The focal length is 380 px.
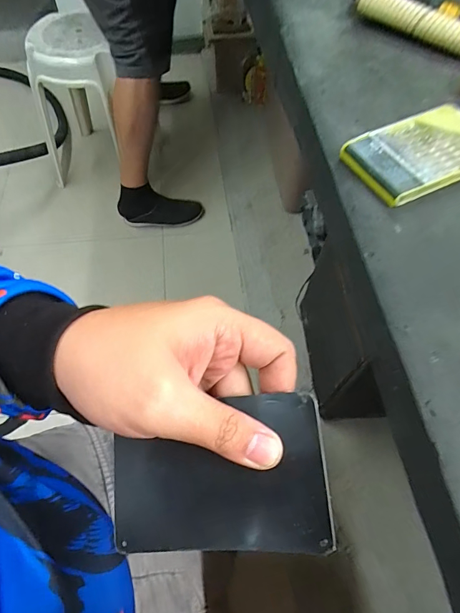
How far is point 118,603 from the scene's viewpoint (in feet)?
0.793

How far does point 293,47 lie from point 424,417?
42.1 centimetres

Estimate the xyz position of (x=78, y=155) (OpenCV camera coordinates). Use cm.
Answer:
(-54.6, -52.9, 132.5)

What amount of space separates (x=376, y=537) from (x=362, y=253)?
29.83 inches

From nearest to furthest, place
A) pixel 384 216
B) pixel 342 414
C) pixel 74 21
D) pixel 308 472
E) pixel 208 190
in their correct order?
pixel 308 472 < pixel 384 216 < pixel 342 414 < pixel 74 21 < pixel 208 190

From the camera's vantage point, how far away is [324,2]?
520 millimetres

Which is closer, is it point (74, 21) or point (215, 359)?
point (215, 359)

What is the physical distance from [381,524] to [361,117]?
0.801 m

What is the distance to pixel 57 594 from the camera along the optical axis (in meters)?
0.201

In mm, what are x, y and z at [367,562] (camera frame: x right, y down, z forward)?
(280, 540, 792)

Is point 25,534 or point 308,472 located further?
point 25,534

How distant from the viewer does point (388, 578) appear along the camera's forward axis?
766 millimetres

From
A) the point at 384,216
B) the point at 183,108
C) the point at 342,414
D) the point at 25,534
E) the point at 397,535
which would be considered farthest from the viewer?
the point at 183,108

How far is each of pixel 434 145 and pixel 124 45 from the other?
913mm

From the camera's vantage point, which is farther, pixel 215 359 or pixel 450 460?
pixel 450 460

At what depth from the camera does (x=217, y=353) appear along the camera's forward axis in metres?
0.176

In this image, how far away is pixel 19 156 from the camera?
1188 millimetres

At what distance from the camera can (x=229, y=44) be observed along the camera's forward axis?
1453 millimetres

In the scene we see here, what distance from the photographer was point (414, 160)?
35.1 centimetres

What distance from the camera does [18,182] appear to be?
1.225 metres

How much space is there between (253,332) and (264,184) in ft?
4.227

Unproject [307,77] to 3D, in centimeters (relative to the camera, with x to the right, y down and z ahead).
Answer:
(7.5, -23.6, 42.9)

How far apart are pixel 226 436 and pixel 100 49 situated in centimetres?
116.7
